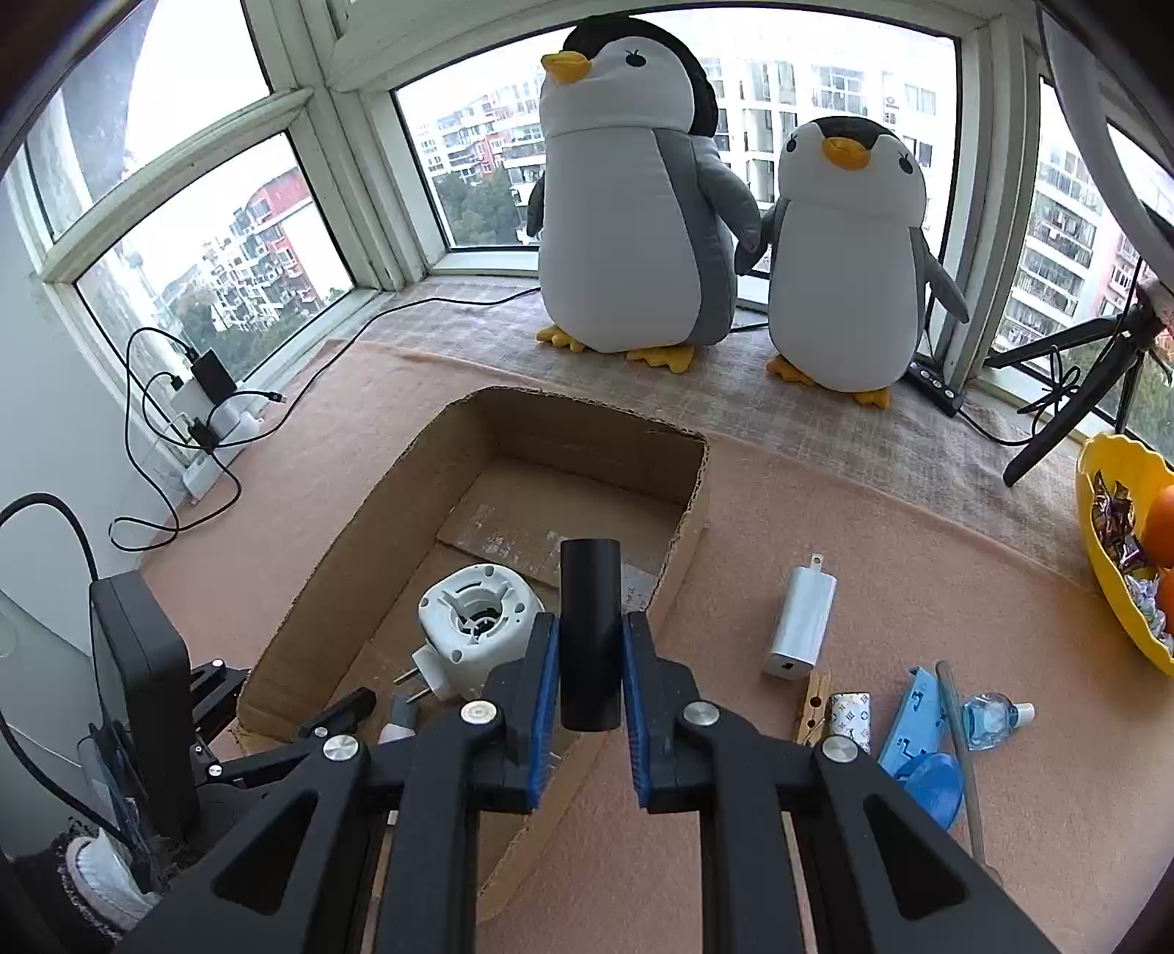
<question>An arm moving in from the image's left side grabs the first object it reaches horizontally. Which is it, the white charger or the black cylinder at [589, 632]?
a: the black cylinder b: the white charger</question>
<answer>a</answer>
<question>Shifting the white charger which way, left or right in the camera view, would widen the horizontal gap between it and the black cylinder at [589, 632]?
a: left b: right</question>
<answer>b</answer>
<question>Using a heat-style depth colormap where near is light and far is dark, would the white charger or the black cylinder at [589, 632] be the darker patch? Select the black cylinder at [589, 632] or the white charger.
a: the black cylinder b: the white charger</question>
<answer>b</answer>
